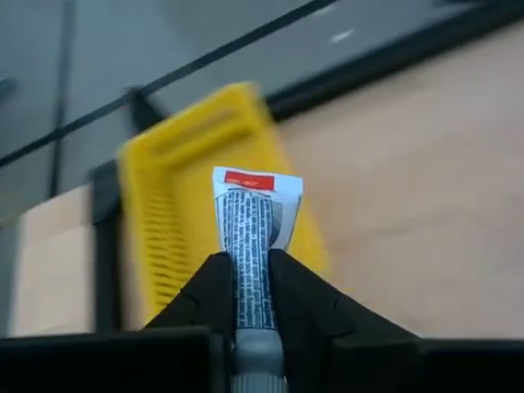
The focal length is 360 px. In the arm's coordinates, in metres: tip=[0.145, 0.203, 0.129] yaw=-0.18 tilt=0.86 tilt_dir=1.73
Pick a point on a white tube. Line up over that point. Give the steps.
White tube: at (253, 234)
Where the gripper would land: (250, 262)
Gap right in the image ≈ 0.004 m
Gap up in the image ≈ 0.004 m
Image right, in the arm's axes = (cos(yaw), sin(yaw)) = (cos(-0.18), sin(-0.18)) = (0.984, -0.179)
Image up, in the arm's axes = (-sin(yaw), cos(yaw)) = (0.179, 0.984)
Move = gap right · image right + gap up · image up = 0.004 · (0.984, -0.179) + 0.004 · (0.179, 0.984) = (0.005, 0.003) m
New position = tip + move = (0.145, 0.203) + (0.005, 0.003) = (0.150, 0.206) m
Length of the move = √(0.005² + 0.003²) = 0.006 m
Lined up to begin with (within 0.02 m)? 0.006 < 0.02, so yes
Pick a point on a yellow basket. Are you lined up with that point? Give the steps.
Yellow basket: at (183, 207)
Where the gripper would land: (250, 262)
Gap right in the image ≈ -0.093 m
Gap up in the image ≈ 0.090 m
Image right, in the arm's axes = (cos(yaw), sin(yaw)) = (cos(-0.18), sin(-0.18)) = (0.984, -0.179)
Image up, in the arm's axes = (-sin(yaw), cos(yaw)) = (0.179, 0.984)
Move = gap right · image right + gap up · image up = -0.093 · (0.984, -0.179) + 0.090 · (0.179, 0.984) = (-0.075, 0.105) m
New position = tip + move = (0.145, 0.203) + (-0.075, 0.105) = (0.070, 0.308) m
Length of the move = √((-0.075)² + 0.105²) = 0.129 m
Lined up (within 0.02 m)? 0.129 ≥ 0.02, so no
